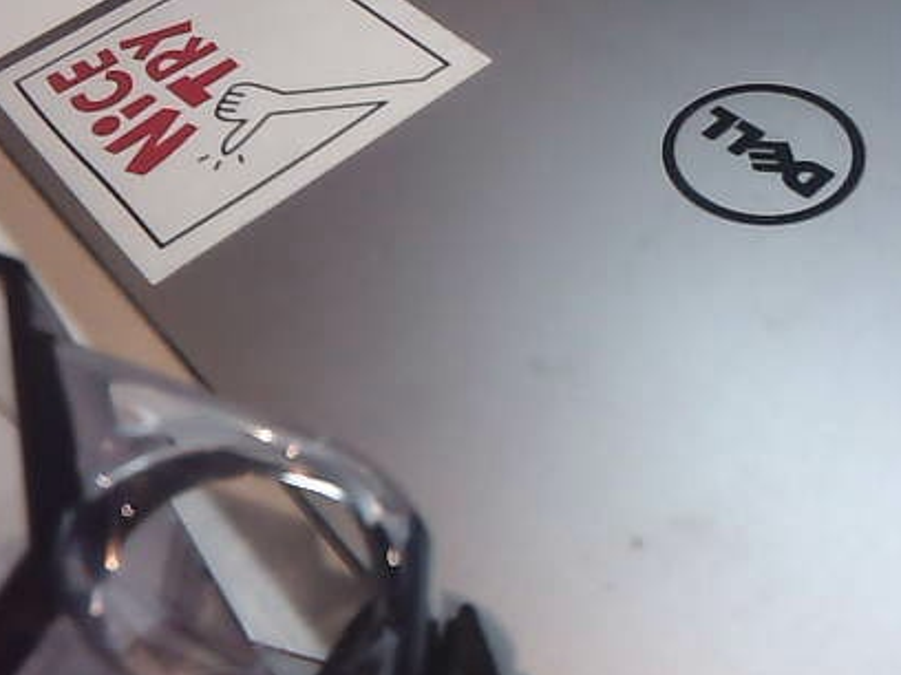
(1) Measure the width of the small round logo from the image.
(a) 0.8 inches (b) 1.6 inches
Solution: b
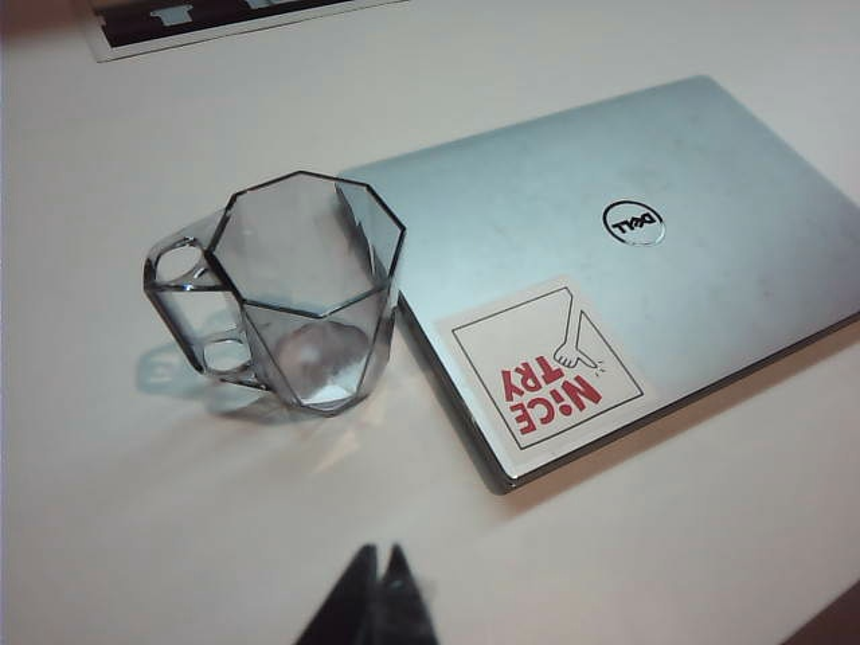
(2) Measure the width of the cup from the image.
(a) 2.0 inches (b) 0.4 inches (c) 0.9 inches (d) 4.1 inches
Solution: d
